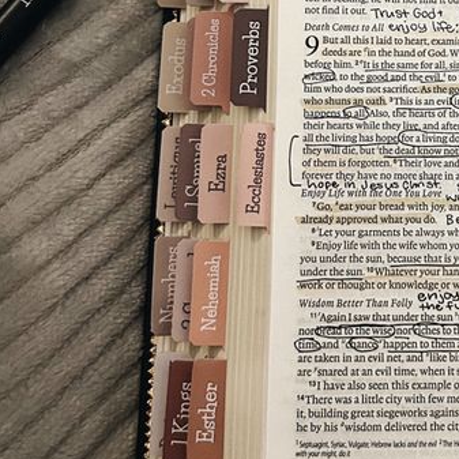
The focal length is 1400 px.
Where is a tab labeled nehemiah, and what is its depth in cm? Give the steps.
Position in the image: (209, 292)
Edge pixels: (206, 343), (211, 240)
Size in pixels = √((211 − 206)² + (343 − 240)²) = 103 px
Physical size ≈ 2.8 cm
Distance from the camera = focal length × physical size / size in pixels = 1400 × 2.8 / 103 = 38.1 cm
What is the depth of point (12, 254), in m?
0.391
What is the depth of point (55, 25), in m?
0.403
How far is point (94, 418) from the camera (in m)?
0.385
